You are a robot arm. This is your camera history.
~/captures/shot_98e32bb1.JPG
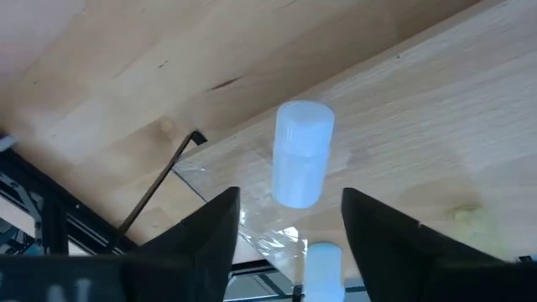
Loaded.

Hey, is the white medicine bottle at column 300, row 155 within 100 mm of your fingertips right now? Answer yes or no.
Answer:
yes
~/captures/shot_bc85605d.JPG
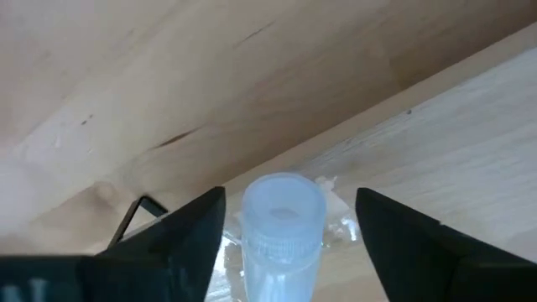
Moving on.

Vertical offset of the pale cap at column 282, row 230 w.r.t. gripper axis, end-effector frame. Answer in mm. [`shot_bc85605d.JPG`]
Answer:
That's 6 mm down, gripper frame.
